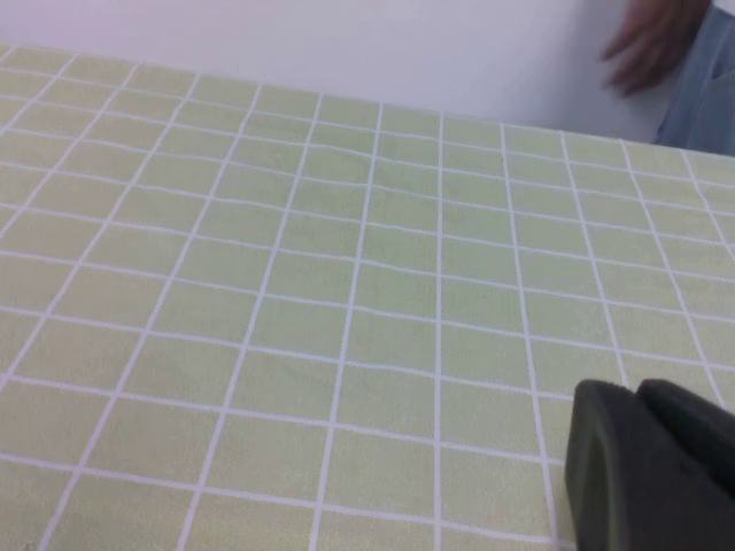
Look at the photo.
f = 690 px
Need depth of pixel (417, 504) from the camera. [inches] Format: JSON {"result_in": 11.6}
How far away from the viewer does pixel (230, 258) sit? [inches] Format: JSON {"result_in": 15.7}
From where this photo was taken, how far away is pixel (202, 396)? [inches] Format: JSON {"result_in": 12.7}
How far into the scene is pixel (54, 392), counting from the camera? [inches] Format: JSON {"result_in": 12.4}
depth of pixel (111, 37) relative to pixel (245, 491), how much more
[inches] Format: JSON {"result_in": 19.3}
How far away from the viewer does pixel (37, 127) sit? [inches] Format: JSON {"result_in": 18.8}
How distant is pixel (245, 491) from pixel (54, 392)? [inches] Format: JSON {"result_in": 4.0}
